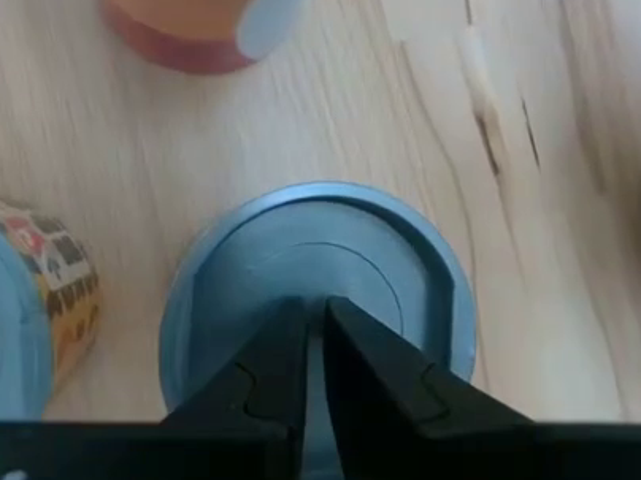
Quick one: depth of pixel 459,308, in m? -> 0.113 m
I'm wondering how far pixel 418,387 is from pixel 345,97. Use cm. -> 15.7 cm
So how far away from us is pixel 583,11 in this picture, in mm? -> 230 mm
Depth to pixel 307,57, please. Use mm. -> 197 mm
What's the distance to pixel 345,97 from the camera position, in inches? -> 8.0 in
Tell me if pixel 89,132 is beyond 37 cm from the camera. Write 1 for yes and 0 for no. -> 0
